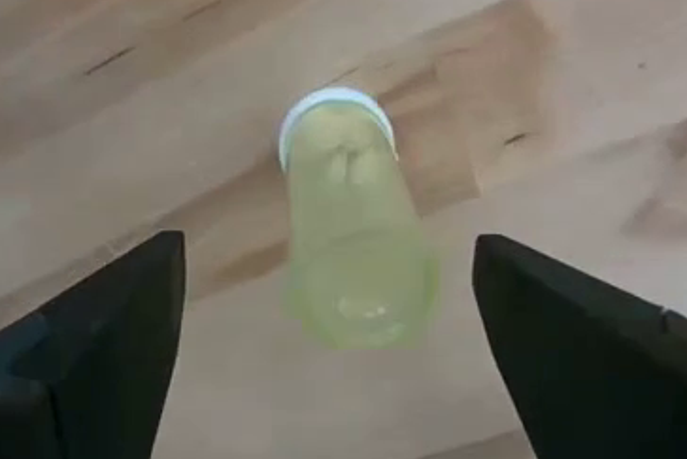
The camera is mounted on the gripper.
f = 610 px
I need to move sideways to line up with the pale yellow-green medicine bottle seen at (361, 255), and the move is 3 millimeters right.
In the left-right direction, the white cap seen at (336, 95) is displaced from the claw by 4 millimeters right.
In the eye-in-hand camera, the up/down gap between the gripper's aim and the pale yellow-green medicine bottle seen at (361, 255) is 8 millimeters up.
